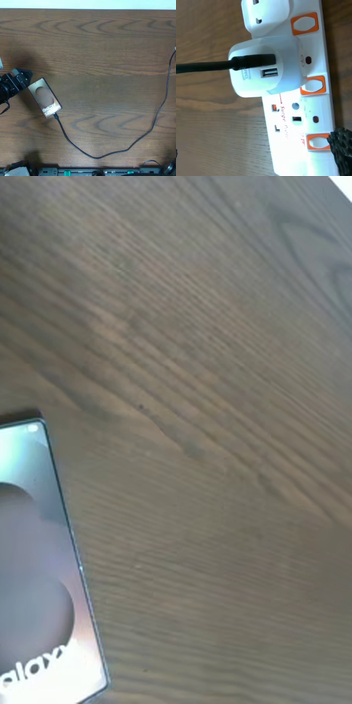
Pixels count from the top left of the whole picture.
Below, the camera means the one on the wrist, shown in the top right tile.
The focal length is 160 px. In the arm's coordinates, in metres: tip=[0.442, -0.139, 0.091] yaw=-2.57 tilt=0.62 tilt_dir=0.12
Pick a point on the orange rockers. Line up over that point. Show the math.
Orange rockers: pixel (304, 24)
Where the gripper would land: (287, 111)
Error right in the image ~ 0.012 m
Error up in the image ~ 0.080 m
Image right, in the arm's axes = (cos(yaw), sin(yaw)) = (cos(-2.57), sin(-2.57)) = (-0.841, -0.541)
Image up, in the arm's axes = (-sin(yaw), cos(yaw)) = (0.541, -0.841)
Move = error right * image right + error up * image up = 0.012 * (-0.841, -0.541) + 0.080 * (0.541, -0.841) = (0.033, -0.074) m
Goal = tip + move = (0.442, -0.139) + (0.033, -0.074) = (0.475, -0.213) m
Length of the move = sqrt(0.033**2 + (-0.074)**2) = 0.081 m
Lined up before the move (within 0.02 m)? 0.081 >= 0.02, so no
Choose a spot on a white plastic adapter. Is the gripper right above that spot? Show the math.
White plastic adapter: pixel (262, 73)
Where the gripper would land: (287, 111)
Error right in the image ~ -0.011 m
Error up in the image ~ 0.039 m
Image right, in the arm's axes = (cos(yaw), sin(yaw)) = (cos(-2.57), sin(-2.57)) = (-0.841, -0.541)
Image up, in the arm's axes = (-sin(yaw), cos(yaw)) = (0.541, -0.841)
Move = error right * image right + error up * image up = -0.011 * (-0.841, -0.541) + 0.039 * (0.541, -0.841) = (0.030, -0.027) m
Goal = tip + move = (0.442, -0.139) + (0.030, -0.027) = (0.472, -0.166) m
Length of the move = sqrt(0.030**2 + (-0.027)**2) = 0.040 m
Lined up (within 0.02 m)? 0.040 >= 0.02, so no
